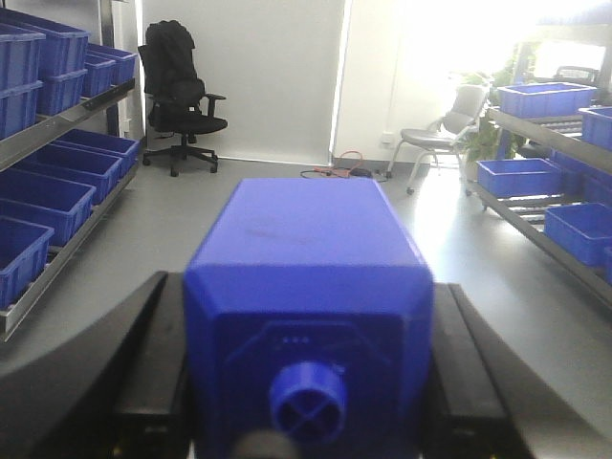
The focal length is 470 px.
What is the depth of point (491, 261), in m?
2.566
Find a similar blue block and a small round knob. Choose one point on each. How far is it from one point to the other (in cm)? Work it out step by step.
Similar blue block: at (306, 229), depth ≈ 9.4 cm
Small round knob: at (308, 400), depth ≈ 7.4 cm
Offset in the image plane ≈ 2.6 cm
Depth offset = 9.4 - 7.4 = 2.0 cm
Total distance = sqrt(offset in the image plane^2 + depth offset^2) = sqrt(2.6^2 + 2.0^2) = 3.3 cm
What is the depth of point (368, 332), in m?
0.074
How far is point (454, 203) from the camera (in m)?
3.398
